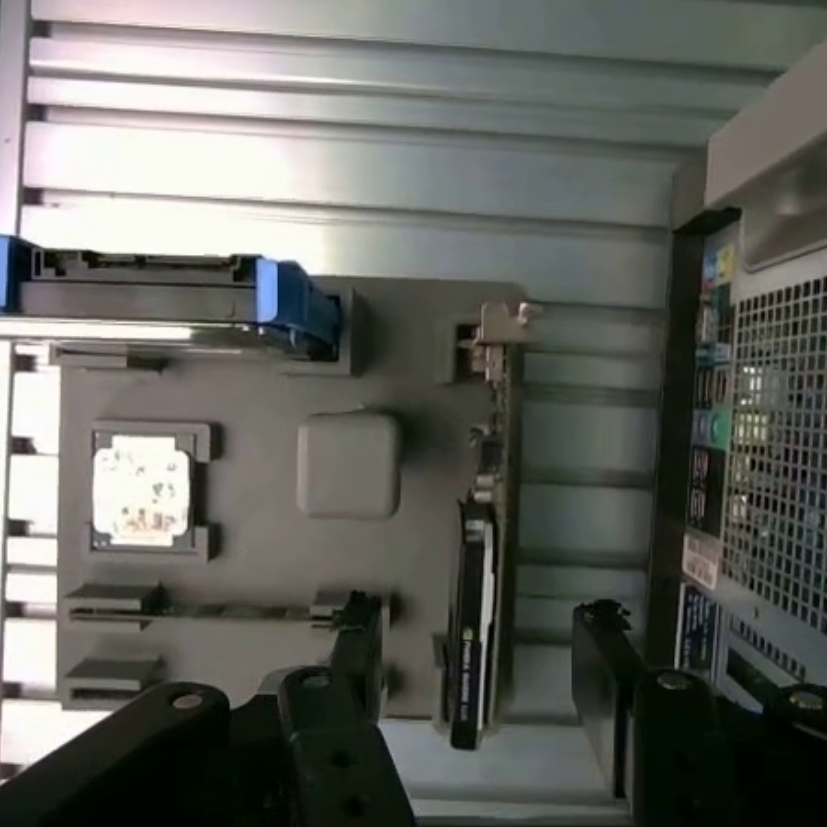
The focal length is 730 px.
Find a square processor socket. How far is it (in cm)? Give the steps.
Position in the image: (147, 465)
Opposite edges: (150, 423), (150, 557)
Size in the image = 557 - 423 = 134 px
Actual size ~ 6.1 cm
Distance from the camera = focal length * actual size / size in the image = 730 * 6.1 / 134 = 33.2 cm
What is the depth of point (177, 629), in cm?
34.0
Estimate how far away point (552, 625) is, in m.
0.351
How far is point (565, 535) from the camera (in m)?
0.350
